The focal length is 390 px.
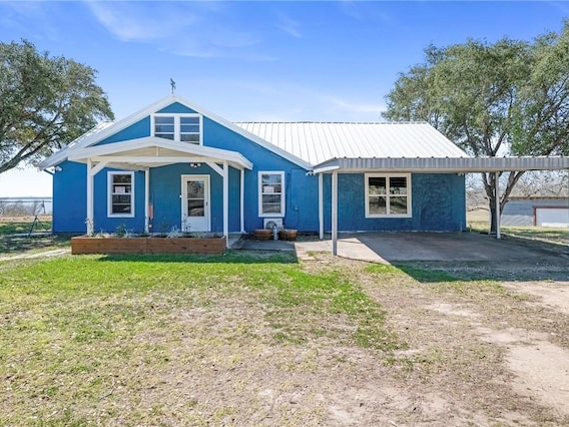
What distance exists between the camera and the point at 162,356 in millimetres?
3575

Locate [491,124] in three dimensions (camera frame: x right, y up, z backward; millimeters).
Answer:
(9058, 3884, -16991)

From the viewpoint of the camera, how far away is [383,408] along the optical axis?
271cm

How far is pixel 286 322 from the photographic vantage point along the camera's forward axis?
14.9 ft

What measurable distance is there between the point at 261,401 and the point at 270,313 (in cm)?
206

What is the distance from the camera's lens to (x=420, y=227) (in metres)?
14.5

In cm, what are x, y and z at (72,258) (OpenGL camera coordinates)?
(-486, -102, -893)

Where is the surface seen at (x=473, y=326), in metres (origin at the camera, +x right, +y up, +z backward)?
(2.17, -1.30, -4.46)

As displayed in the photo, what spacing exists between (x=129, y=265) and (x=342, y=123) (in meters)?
12.2

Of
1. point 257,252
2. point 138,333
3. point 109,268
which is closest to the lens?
point 138,333

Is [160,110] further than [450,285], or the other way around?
[160,110]

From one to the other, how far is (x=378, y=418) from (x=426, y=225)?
12.9 metres

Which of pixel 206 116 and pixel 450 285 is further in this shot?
pixel 206 116

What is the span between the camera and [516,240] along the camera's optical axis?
12.8m

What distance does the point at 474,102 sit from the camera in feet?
54.2

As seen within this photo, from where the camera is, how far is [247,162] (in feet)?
41.7

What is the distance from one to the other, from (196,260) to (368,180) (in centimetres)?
792

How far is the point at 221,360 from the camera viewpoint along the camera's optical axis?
11.5ft

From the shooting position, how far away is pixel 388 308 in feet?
17.0

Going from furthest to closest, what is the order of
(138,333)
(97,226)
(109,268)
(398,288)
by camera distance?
(97,226)
(109,268)
(398,288)
(138,333)

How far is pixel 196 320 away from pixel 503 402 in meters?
3.19

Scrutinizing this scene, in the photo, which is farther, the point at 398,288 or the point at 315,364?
the point at 398,288

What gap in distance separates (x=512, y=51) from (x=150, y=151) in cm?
1514
